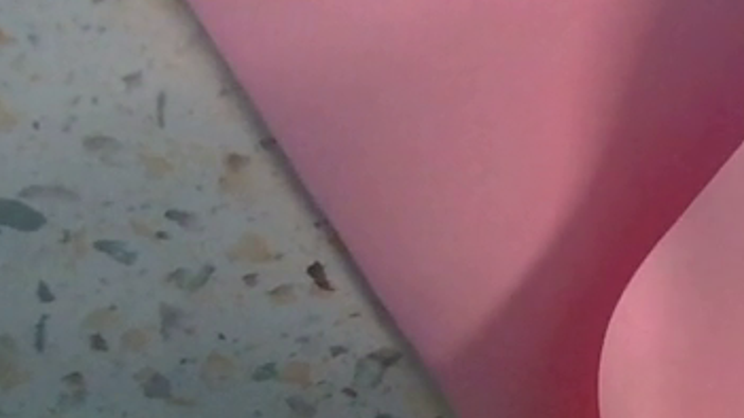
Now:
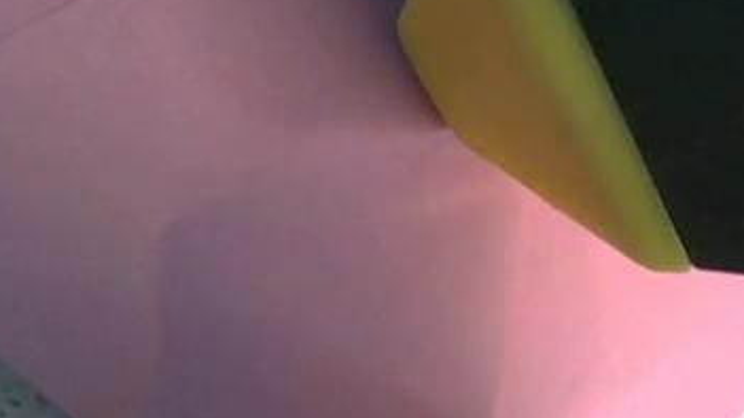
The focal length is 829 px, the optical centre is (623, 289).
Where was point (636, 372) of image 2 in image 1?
out of view
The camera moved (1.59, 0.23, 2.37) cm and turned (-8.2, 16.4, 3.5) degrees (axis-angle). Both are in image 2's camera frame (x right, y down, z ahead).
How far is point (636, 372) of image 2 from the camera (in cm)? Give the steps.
In image 1: out of view, so can't triangulate
Depth by eye ≈ 11.9 cm
